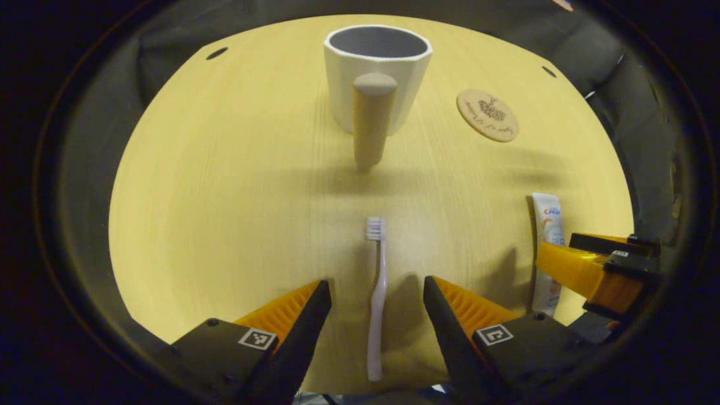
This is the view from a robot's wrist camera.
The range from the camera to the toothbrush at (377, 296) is 5.6 inches.
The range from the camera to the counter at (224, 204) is 6.7 inches.
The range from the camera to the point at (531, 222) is 6.8 inches.
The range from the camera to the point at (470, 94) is 8.6 inches.
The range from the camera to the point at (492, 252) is 6.4 inches.
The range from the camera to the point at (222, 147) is 7.4 inches.
